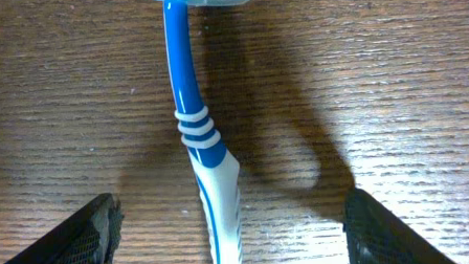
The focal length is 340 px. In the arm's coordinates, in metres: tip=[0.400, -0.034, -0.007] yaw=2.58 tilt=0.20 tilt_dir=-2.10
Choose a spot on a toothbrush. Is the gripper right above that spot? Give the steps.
Toothbrush: pixel (195, 125)
Where the gripper would land: (217, 212)
Error right in the picture ≈ -0.005 m
Error up in the picture ≈ 0.027 m
Picture right, in the arm's axes = (cos(yaw), sin(yaw)) = (cos(2.58), sin(2.58)) = (-0.846, 0.533)
Picture up, in the arm's axes = (-sin(yaw), cos(yaw)) = (-0.533, -0.846)
Move = error right × picture right + error up × picture up = -0.005 × (-0.846, 0.533) + 0.027 × (-0.533, -0.846) = (-0.010, -0.026) m
Target = tip + move = (0.400, -0.034) + (-0.010, -0.026) = (0.390, -0.060) m
Distance to move = √((-0.010)² + (-0.026)²) = 0.028 m
Lined up (within 0.02 m)? 0.028 ≥ 0.02, so no
